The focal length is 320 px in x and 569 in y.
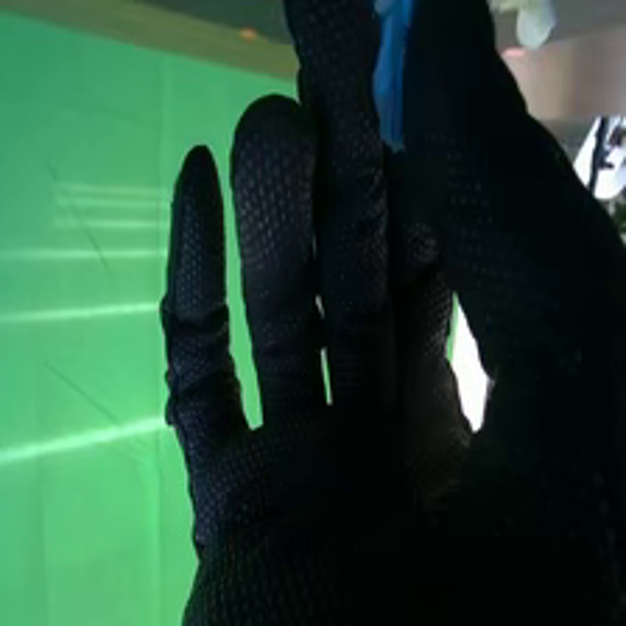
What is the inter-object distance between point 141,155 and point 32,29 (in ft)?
0.654

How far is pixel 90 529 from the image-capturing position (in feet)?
2.470

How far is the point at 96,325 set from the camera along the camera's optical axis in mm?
686

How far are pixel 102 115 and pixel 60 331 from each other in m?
0.270

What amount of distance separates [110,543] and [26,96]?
584 mm

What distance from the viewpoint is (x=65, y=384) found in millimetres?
681

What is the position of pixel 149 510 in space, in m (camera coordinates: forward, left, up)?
(0.803, 0.427, -0.288)

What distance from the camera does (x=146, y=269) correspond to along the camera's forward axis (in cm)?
71.4

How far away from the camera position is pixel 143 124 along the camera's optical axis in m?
0.670

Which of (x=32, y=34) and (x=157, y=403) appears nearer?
(x=32, y=34)

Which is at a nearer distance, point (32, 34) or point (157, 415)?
point (32, 34)

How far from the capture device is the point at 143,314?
72.6cm

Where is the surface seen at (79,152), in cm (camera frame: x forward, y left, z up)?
(62.5, 47.3, 17.8)

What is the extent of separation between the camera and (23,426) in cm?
66.4

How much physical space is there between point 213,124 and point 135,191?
7.52 inches

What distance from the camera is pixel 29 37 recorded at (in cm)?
57.1

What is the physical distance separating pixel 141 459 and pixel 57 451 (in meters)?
0.167

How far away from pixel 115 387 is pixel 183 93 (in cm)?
40.7

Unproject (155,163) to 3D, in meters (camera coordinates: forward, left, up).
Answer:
(0.691, 0.355, 0.182)

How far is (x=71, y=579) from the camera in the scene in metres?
0.754
